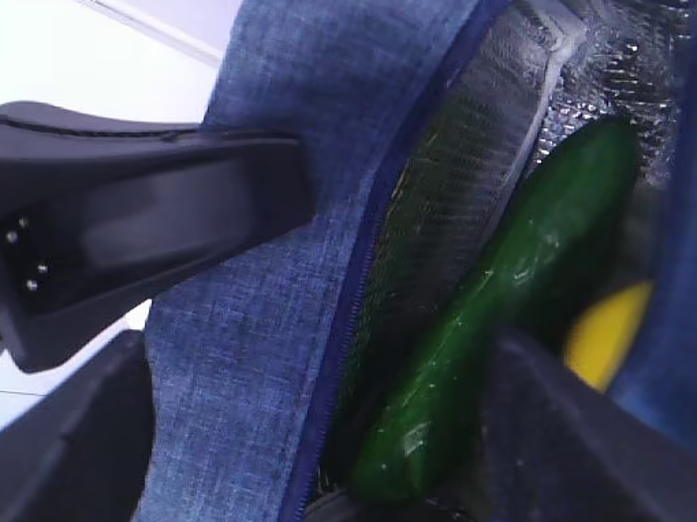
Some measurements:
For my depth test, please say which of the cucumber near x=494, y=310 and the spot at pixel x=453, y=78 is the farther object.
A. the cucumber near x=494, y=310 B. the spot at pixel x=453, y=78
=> A. the cucumber near x=494, y=310
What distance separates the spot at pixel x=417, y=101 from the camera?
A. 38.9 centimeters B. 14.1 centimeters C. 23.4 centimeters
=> B. 14.1 centimeters
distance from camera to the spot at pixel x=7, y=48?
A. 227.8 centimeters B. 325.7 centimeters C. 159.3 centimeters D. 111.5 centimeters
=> D. 111.5 centimeters
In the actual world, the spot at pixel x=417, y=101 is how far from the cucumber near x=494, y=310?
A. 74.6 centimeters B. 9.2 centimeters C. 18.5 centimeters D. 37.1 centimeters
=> B. 9.2 centimeters
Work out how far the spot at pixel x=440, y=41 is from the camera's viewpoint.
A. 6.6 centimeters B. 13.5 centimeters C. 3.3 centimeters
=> B. 13.5 centimeters
